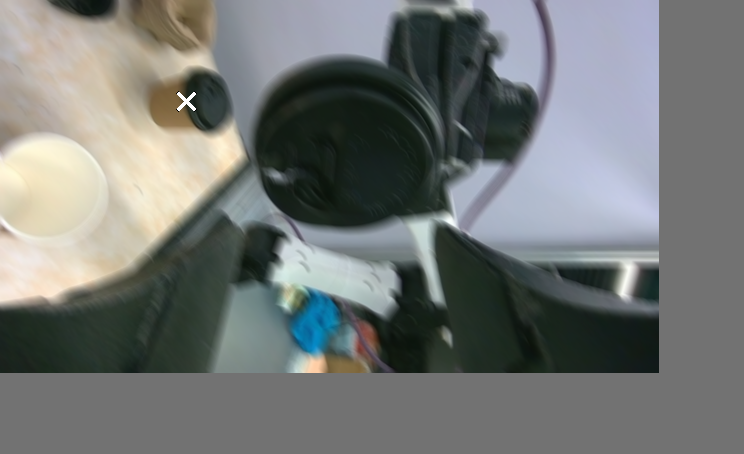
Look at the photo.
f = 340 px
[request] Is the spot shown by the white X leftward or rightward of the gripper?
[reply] left
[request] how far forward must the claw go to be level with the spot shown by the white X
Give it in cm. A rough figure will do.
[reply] 29
